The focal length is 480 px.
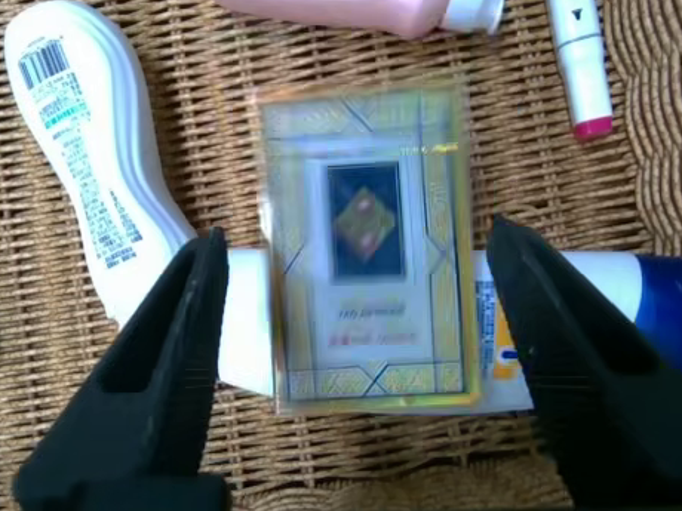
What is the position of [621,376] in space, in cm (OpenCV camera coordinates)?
(4.3, 1.9, 7.5)

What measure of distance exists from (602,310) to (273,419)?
147mm

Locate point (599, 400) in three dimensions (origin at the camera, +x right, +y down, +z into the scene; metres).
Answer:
(0.039, 0.022, 0.073)

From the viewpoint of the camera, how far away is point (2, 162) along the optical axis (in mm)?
202

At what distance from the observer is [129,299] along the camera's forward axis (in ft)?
0.542

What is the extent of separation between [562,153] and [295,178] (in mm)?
119

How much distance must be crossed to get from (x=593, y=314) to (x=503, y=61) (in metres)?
0.150

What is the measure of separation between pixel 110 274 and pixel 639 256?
0.619 ft

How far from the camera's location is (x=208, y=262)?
0.326ft

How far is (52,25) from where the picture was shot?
16.9 cm

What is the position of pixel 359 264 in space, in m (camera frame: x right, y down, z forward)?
(0.006, 0.003, 0.152)

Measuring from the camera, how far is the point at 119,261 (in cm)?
16.5

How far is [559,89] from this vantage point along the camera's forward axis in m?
0.204

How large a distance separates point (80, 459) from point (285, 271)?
0.311ft

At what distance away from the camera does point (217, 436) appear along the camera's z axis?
0.199 m

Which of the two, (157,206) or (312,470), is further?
(312,470)

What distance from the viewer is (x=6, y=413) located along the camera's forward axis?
0.652 feet

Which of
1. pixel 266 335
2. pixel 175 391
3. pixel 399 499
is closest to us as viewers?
pixel 175 391

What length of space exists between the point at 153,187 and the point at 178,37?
0.246ft

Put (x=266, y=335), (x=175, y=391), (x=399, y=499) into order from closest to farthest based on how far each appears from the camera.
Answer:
(x=175, y=391) → (x=266, y=335) → (x=399, y=499)

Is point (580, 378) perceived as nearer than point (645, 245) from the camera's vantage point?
Yes

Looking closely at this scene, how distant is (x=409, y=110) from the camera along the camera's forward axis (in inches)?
6.02

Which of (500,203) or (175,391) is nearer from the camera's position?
(175,391)
